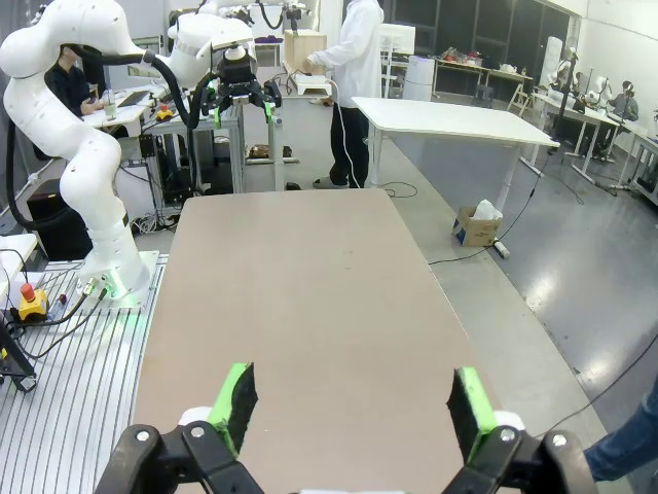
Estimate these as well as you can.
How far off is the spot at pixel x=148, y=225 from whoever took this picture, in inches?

93 in

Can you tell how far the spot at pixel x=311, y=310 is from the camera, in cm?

71 cm

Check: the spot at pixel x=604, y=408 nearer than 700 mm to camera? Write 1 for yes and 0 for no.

0

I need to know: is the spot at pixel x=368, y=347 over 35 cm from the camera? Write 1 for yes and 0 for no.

1

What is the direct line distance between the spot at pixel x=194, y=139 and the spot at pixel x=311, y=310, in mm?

2093 mm

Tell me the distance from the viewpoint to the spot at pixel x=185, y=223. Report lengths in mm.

933 mm

